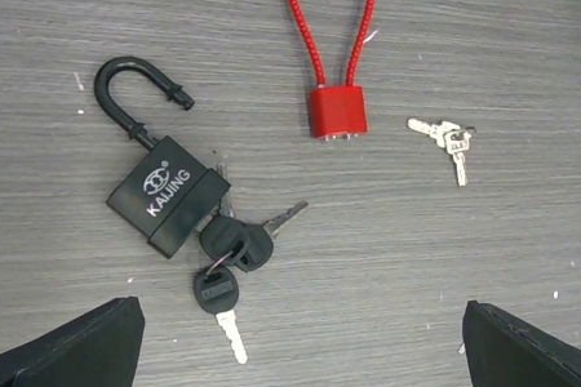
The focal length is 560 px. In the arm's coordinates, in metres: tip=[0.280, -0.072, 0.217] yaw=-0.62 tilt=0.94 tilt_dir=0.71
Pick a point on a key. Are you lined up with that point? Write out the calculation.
Key: at (213, 280)
Spot straight below the gripper: (200, 279)
Error right in the picture ≈ 0.008 m
Error up in the picture ≈ -0.001 m
Picture right, in the arm's axes = (cos(yaw), sin(yaw)) = (cos(-0.62), sin(-0.62)) = (0.814, -0.581)
Picture up, in the arm's axes = (-sin(yaw), cos(yaw)) = (0.581, 0.814)
Move = error right × picture right + error up × picture up = 0.008 × (0.814, -0.581) + (-0.001) × (0.581, 0.814) = (0.006, -0.005) m
Target = tip + move = (0.280, -0.072) + (0.006, -0.005) = (0.286, -0.077) m
Length of the move = √(0.006² + (-0.005)²) = 0.008 m
Lined up (within 0.02 m)? 0.008 < 0.02, so yes
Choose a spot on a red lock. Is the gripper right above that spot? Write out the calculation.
Red lock: at (336, 102)
Spot straight below the gripper: (200, 279)
Error right in the picture ≈ 0.081 m
Error up in the picture ≈ 0.112 m
Picture right, in the arm's axes = (cos(yaw), sin(yaw)) = (cos(-0.62), sin(-0.62)) = (0.814, -0.581)
Picture up, in the arm's axes = (-sin(yaw), cos(yaw)) = (0.581, 0.814)
Move = error right × picture right + error up × picture up = 0.081 × (0.814, -0.581) + 0.112 × (0.581, 0.814) = (0.131, 0.044) m
Target = tip + move = (0.280, -0.072) + (0.131, 0.044) = (0.411, -0.028) m
Length of the move = √(0.131² + 0.044²) = 0.138 m
Lined up (within 0.02 m)? 0.138 ≥ 0.02, so no
